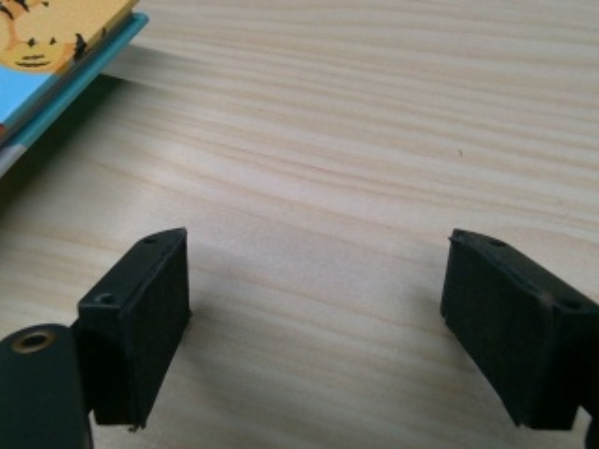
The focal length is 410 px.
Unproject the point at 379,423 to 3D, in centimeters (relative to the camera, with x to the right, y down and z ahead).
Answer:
(1.8, 4.5, 9.3)

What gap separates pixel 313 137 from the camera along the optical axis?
0.449 feet

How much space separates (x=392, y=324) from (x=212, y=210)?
0.197 ft

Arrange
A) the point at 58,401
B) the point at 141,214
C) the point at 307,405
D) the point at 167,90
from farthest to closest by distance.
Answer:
the point at 167,90
the point at 141,214
the point at 307,405
the point at 58,401

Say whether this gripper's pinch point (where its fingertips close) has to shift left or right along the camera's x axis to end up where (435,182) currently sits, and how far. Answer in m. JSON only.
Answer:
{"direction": "right", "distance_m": 0.040}

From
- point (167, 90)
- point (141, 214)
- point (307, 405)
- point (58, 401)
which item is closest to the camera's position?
point (58, 401)

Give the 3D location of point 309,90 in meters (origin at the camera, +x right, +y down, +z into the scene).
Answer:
(0.004, -0.049, 0.148)

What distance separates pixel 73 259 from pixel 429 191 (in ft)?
0.349

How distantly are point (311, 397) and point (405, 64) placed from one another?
0.408ft

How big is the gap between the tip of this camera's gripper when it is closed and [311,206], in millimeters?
16

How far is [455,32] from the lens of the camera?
0.549 ft

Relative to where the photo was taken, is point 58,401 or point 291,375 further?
point 291,375

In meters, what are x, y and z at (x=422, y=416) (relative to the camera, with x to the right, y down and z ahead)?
(0.028, 0.044, 0.094)

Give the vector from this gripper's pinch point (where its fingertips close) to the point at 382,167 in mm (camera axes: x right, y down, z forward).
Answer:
(24, -25, 18)

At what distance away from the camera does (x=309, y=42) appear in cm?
16.3

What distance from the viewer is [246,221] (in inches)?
4.70

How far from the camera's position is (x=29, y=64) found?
105 millimetres

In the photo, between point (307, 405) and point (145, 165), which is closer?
point (307, 405)

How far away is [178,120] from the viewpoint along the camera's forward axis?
0.458 ft

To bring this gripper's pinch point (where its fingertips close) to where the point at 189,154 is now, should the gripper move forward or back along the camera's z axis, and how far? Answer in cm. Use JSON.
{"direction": "forward", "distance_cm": 1.9}

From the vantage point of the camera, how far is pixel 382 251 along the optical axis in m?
0.116

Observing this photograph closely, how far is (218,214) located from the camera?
12.0cm

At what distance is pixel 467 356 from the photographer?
0.102 metres

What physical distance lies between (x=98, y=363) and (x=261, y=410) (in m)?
0.046

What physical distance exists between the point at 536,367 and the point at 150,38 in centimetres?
17.0
